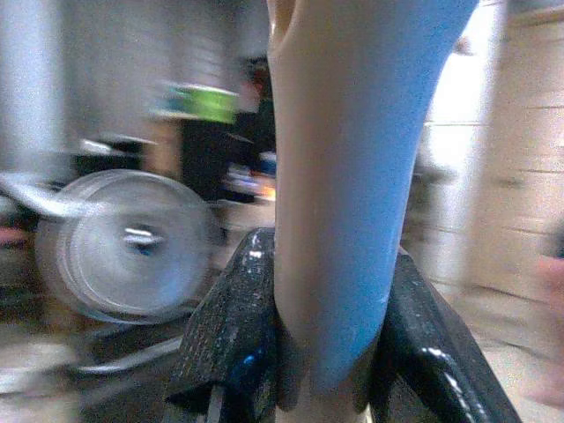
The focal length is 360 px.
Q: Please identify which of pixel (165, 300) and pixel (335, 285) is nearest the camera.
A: pixel (335, 285)
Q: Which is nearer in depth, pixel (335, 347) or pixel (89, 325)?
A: pixel (335, 347)
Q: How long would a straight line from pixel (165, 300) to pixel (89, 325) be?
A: ~17.8 centimeters
